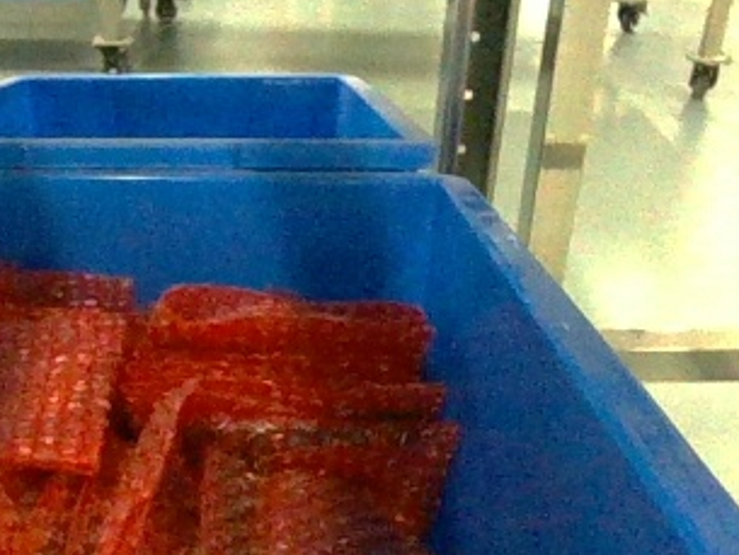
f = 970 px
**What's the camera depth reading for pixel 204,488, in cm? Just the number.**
38.5

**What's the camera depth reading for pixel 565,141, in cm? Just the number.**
83.5

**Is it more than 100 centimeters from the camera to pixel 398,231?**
no

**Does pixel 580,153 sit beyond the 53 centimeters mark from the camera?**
yes

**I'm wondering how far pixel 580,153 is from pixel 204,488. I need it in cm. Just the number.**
55.0

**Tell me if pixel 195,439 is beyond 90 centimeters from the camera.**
no

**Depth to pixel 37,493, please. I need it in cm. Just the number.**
36.4

